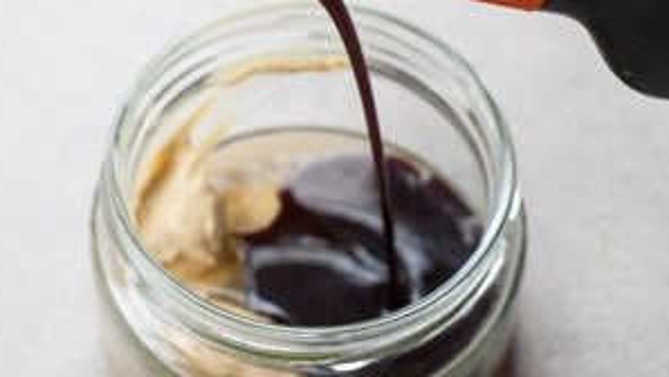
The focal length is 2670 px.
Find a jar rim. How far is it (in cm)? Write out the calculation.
Position in the image: (286, 333)
Edge pixels: (102, 176), (501, 238)
Size in pixels = sqrt((501 - 102)**2 + (238 - 176)**2) = 404 px
Actual size ~ 6.7 cm
Distance from the camera = focal length * actual size / size in pixels = 2670 * 6.7 / 404 = 44.3 cm
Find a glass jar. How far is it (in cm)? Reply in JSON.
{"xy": [281, 362], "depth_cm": 43.9}
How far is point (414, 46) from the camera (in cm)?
49.0
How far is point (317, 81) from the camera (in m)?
0.51
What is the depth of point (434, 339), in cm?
45.0
